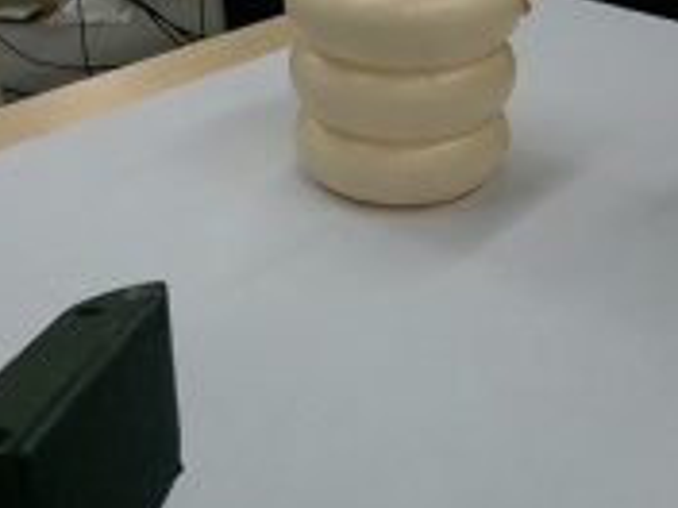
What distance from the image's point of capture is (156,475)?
90mm

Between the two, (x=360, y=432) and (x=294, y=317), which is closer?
(x=360, y=432)

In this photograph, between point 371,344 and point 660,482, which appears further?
point 371,344

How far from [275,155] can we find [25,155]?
0.404 feet

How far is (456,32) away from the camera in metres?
0.33

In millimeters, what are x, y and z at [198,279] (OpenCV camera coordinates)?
(-55, 10, 338)

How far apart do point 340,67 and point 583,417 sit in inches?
6.82

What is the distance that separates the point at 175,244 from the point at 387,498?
16.0 cm

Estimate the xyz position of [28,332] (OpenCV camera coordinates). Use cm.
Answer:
(-11.1, 2.9, 31.1)

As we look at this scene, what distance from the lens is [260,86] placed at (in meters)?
0.50

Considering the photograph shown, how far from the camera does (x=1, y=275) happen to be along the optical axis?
1.122ft

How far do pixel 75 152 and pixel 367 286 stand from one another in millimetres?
184

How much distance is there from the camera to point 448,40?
0.33m

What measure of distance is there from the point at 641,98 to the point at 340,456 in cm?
32.4

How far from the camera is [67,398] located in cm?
7.4

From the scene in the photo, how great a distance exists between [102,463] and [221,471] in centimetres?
18.3

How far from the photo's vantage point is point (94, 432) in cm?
7.8

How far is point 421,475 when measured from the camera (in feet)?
0.83

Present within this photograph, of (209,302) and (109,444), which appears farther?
(209,302)

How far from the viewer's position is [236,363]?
0.971 ft

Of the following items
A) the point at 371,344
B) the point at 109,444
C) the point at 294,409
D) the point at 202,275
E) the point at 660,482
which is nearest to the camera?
the point at 109,444

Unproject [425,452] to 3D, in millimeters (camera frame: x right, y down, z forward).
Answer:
(28, 62, 260)

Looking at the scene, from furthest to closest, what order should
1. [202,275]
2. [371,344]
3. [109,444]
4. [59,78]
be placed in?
[59,78] > [202,275] > [371,344] > [109,444]
